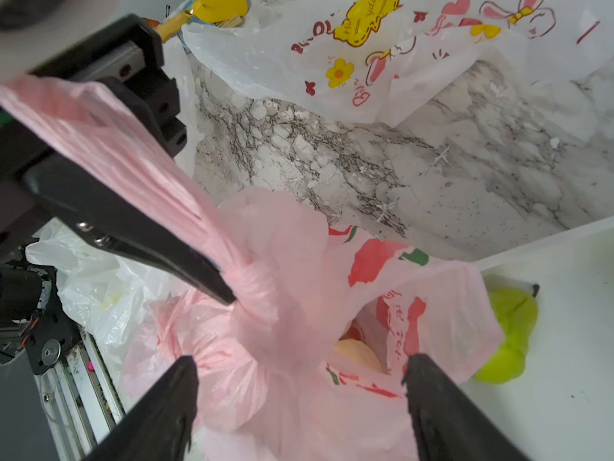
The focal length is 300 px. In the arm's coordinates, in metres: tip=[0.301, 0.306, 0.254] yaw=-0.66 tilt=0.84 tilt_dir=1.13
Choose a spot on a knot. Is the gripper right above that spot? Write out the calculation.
Knot: at (257, 289)
Spot straight below the gripper: (347, 337)
Gap right in the image ≈ -0.014 m
Gap up in the image ≈ 0.025 m
Image right, in the arm's axes = (cos(yaw), sin(yaw)) = (cos(-0.66), sin(-0.66)) = (0.790, -0.613)
Image up, in the arm's axes = (-sin(yaw), cos(yaw)) = (0.613, 0.790)
Move = gap right · image right + gap up · image up = -0.014 · (0.790, -0.613) + 0.025 · (0.613, 0.790) = (0.004, 0.028) m
Target = tip + move = (0.301, 0.306) + (0.004, 0.028) = (0.305, 0.334) m
Distance to move = √(0.004² + 0.028²) = 0.028 m
Lined up (within 0.02 m)? 0.028 ≥ 0.02, so no
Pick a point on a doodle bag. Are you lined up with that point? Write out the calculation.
Doodle bag: at (418, 30)
Spot straight below the gripper: (347, 337)
Gap right in the image ≈ 0.093 m
Gap up in the image ≈ 0.283 m
Image right, in the arm's axes = (cos(yaw), sin(yaw)) = (cos(-0.66), sin(-0.66)) = (0.790, -0.613)
Image up, in the arm's axes = (-sin(yaw), cos(yaw)) = (0.613, 0.790)
Move = gap right · image right + gap up · image up = 0.093 · (0.790, -0.613) + 0.283 · (0.613, 0.790) = (0.247, 0.167) m
Target = tip + move = (0.301, 0.306) + (0.247, 0.167) = (0.548, 0.473) m
Distance to move = √(0.247² + 0.167²) = 0.298 m
Lined up (within 0.02 m)? 0.298 ≥ 0.02, so no
